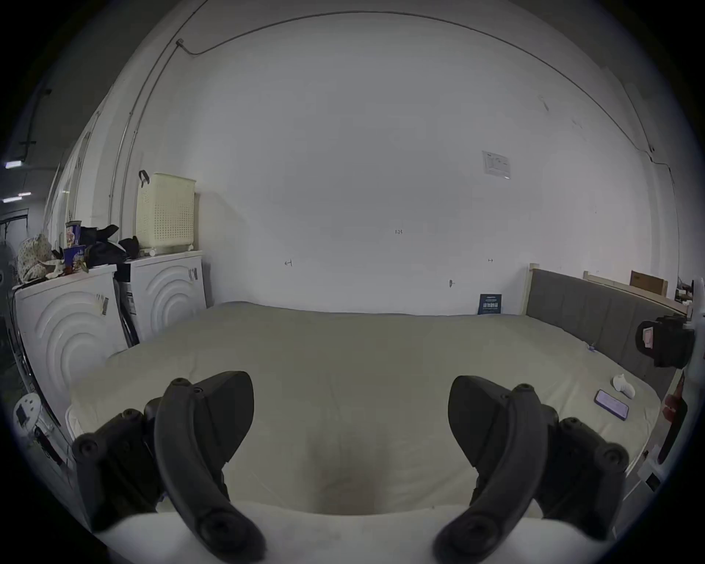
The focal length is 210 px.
1. How far is the spot at pixel [263, 216] from the spot at pixel [467, 259], in mm? No need to be exact.
roughly 1271 mm
2. Tell me if the spot at pixel [451, 310] is nearer to the camera than 2000 mm.
yes
3. How far does the spot at pixel [304, 245] lie from the point of view of this shot, in mm? No need to be exact.
The camera is 1191 mm from the spot at pixel [304, 245].
